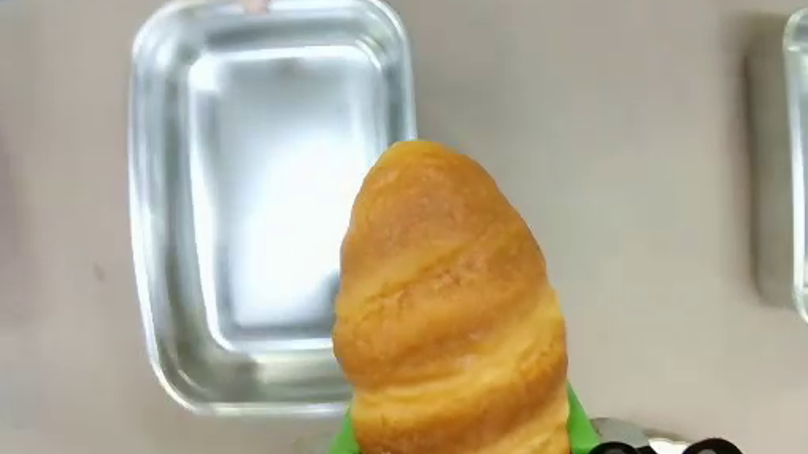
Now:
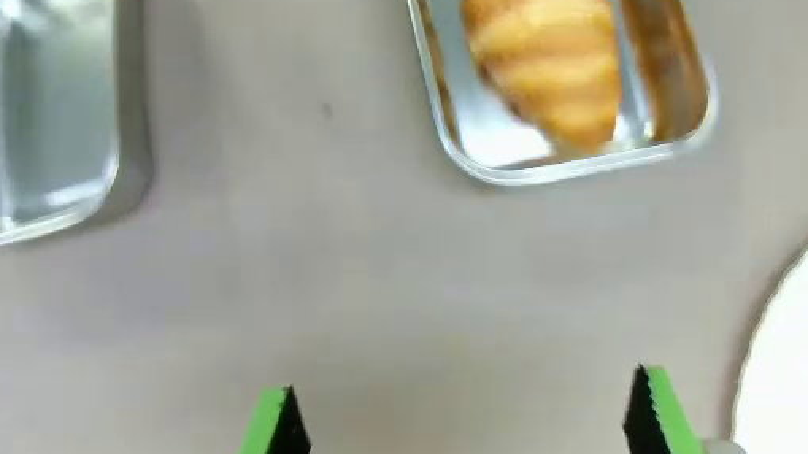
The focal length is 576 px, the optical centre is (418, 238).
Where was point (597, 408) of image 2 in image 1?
out of view
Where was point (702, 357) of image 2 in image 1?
out of view
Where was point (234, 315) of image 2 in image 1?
[35, 420]
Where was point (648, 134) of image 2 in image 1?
hidden
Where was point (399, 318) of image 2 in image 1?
[151, 451]
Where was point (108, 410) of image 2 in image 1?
out of view
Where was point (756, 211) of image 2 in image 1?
hidden
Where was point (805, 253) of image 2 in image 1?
out of view
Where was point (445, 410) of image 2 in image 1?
out of view
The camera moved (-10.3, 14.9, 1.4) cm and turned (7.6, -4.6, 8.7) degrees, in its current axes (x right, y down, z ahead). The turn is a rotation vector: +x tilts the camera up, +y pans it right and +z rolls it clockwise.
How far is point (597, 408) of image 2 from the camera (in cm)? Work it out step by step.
Match in image 1: out of view, so can't triangulate
Depth by eye ≈ 28.0 cm
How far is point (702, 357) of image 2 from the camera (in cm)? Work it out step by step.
Match in image 1: out of view, so can't triangulate
Depth by eye ≈ 28.1 cm
